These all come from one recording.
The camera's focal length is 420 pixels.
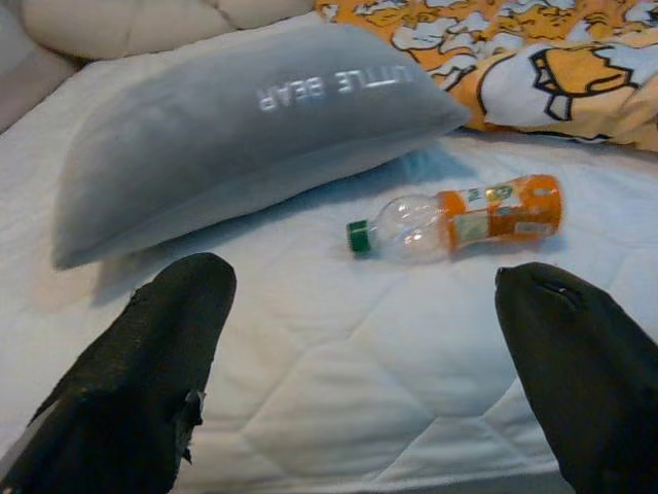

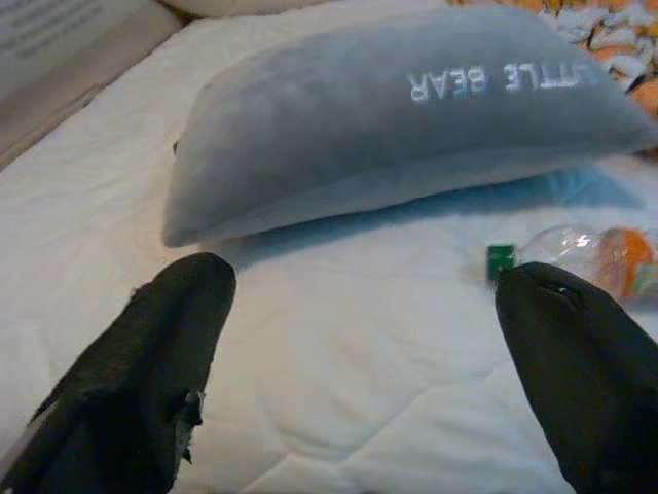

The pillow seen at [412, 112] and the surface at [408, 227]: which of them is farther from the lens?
the surface at [408, 227]
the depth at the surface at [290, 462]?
0.307 m
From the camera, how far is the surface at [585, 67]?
0.338 m
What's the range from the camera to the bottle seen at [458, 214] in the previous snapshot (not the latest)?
0.352 m
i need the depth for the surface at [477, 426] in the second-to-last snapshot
0.333 m
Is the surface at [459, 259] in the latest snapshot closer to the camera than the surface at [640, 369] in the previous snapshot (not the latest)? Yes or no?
no
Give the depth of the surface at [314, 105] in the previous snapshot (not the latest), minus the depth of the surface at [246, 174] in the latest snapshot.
0.055 m
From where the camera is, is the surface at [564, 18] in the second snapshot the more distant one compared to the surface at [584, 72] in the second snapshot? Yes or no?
yes
